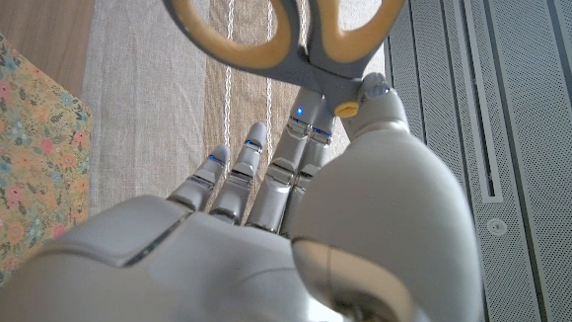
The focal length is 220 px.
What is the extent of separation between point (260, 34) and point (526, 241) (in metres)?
1.29

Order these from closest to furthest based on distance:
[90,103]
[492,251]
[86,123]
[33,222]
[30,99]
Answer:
1. [33,222]
2. [30,99]
3. [86,123]
4. [90,103]
5. [492,251]

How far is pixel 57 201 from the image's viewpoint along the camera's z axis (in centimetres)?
30.9

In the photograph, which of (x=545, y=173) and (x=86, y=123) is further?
(x=545, y=173)

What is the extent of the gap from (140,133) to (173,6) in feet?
1.56

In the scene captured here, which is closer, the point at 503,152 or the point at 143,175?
the point at 143,175

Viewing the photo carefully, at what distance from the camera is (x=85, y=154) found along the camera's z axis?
0.39 meters

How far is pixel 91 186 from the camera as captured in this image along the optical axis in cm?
42.1

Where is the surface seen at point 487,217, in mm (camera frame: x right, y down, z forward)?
(967, 252, 1014)

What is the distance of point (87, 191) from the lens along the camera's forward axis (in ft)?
1.31

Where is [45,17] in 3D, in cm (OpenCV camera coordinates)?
(-34.9, -19.2, 34.0)

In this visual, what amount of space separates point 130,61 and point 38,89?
0.20m

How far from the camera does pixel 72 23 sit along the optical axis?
41.0cm

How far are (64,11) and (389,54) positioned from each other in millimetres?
1712

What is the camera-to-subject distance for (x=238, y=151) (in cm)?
53.6

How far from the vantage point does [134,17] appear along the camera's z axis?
513 millimetres

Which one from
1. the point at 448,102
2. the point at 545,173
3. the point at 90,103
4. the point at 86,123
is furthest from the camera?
the point at 448,102

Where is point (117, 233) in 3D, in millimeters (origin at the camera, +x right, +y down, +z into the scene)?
(-43, 17, 57)

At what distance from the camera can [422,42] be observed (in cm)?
138.8

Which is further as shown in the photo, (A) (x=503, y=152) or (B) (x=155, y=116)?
(A) (x=503, y=152)

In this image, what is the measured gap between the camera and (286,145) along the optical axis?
0.12m

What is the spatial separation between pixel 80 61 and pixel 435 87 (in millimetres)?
1553

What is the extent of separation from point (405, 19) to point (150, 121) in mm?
1707
